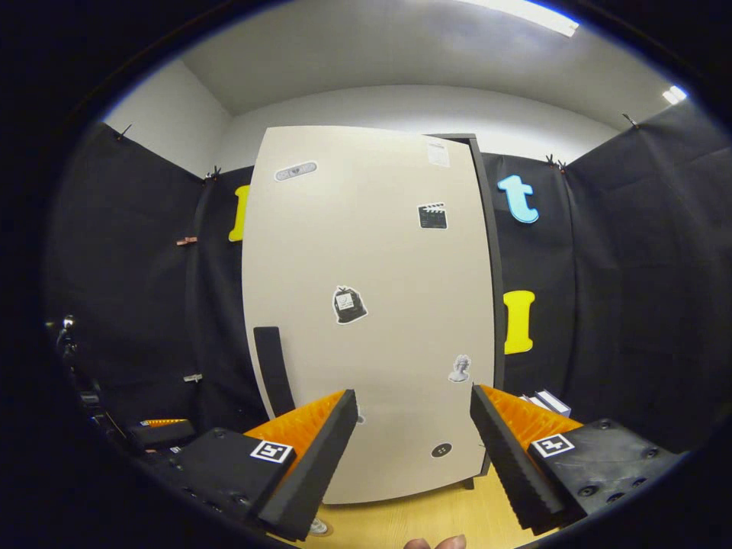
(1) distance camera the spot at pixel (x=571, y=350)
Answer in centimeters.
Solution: 73.5
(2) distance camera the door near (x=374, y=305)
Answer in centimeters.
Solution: 30.6
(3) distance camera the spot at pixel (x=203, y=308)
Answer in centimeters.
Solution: 81.9
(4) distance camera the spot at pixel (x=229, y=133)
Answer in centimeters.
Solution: 94.3
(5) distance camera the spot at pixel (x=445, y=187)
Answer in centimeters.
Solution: 33.9
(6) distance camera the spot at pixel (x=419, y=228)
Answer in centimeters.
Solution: 32.6
